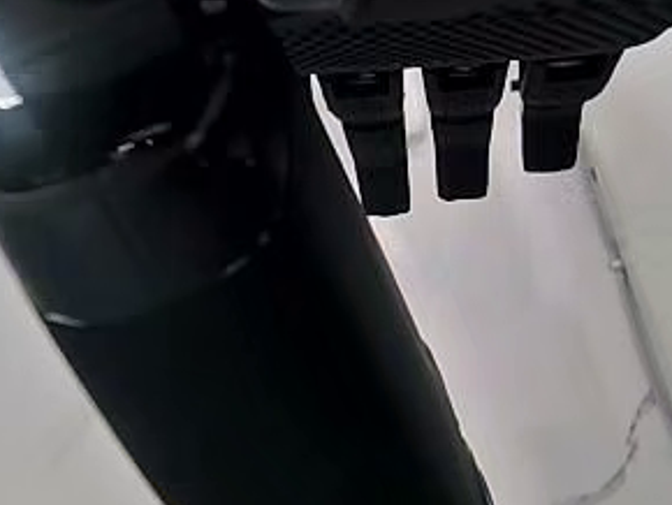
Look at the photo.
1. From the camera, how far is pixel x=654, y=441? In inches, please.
22.3 in
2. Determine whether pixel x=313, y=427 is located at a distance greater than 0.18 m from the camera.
no
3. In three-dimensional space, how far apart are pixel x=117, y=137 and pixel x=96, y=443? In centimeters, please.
73.9 cm
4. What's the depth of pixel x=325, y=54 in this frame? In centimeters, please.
7.6 cm
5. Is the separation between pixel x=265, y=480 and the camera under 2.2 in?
no
